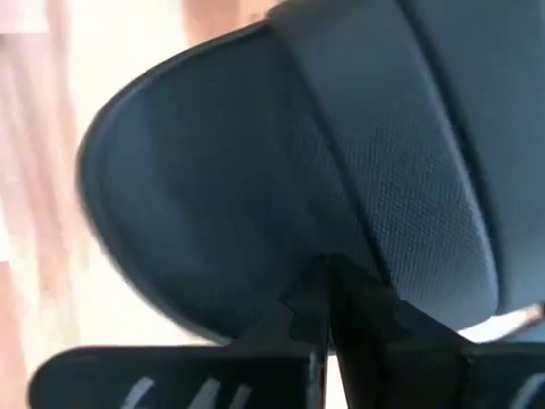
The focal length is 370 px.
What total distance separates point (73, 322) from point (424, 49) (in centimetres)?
27.6

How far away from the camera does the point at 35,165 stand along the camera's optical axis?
0.252 meters

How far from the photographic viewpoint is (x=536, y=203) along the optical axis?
3.78 inches

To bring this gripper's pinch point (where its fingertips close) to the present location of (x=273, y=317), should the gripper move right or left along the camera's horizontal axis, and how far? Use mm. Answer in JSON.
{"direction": "left", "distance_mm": 18}

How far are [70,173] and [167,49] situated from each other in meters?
0.106

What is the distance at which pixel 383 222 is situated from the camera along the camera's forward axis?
0.097 metres

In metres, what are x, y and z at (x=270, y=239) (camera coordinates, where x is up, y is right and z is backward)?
(-0.010, 0.000, -0.105)

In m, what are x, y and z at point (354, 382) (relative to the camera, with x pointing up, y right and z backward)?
(-0.037, 0.017, -0.075)

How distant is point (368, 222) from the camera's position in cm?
9.7

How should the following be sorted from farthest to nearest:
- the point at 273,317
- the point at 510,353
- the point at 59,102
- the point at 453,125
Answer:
the point at 59,102
the point at 453,125
the point at 273,317
the point at 510,353

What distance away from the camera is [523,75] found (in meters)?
0.091

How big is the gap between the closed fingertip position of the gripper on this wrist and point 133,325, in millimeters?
212

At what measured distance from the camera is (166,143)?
10.6cm

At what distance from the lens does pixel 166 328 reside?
274mm

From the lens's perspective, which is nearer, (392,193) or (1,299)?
(392,193)

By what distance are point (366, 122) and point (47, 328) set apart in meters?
0.268

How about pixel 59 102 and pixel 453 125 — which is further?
pixel 59 102

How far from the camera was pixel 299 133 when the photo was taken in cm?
9.9

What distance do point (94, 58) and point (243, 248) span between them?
21.0cm

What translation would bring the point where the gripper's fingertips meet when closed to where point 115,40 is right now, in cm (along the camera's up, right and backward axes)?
(12.7, -12.2, -14.2)

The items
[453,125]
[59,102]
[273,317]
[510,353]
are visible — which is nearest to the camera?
[510,353]

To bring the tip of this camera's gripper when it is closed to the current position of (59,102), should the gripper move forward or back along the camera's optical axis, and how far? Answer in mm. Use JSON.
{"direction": "forward", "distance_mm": 142}

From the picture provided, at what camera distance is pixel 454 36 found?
0.092 m

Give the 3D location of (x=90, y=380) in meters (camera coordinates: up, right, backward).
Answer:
(-0.017, -0.018, -0.037)

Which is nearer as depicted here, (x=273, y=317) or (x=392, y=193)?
(x=273, y=317)

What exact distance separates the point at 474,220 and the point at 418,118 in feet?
0.104

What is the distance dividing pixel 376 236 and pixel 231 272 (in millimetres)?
43
